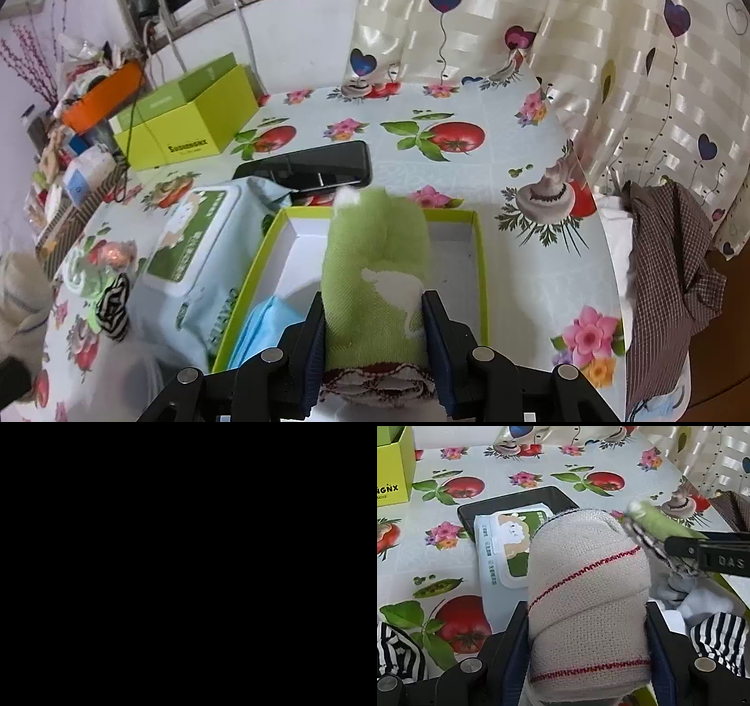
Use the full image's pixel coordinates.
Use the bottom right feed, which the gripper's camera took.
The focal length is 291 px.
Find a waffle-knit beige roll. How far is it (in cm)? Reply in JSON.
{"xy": [589, 597], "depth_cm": 9.3}
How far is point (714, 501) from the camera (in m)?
0.72
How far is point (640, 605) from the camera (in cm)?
10.1
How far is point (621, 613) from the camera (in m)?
0.09
